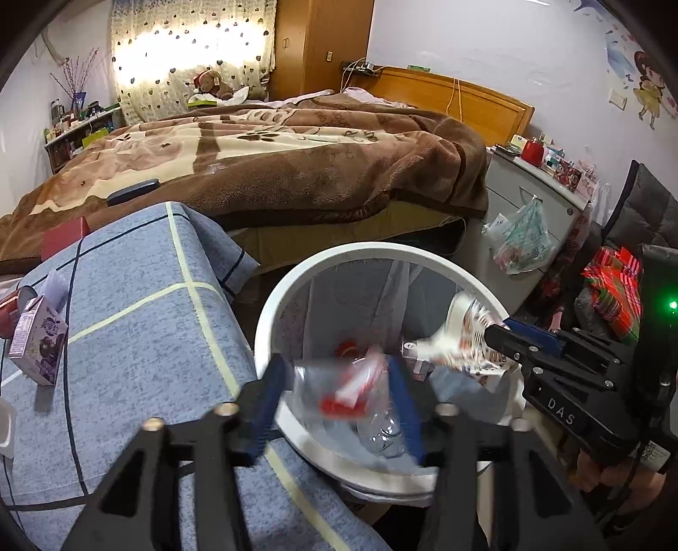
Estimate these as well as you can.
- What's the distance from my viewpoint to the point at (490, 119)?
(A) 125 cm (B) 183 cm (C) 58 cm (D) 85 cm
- (D) 85 cm
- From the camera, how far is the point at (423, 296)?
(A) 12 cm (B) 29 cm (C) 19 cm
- (B) 29 cm
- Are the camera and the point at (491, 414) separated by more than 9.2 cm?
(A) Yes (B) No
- (A) Yes
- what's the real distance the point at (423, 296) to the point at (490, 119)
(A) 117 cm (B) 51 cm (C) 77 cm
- (A) 117 cm
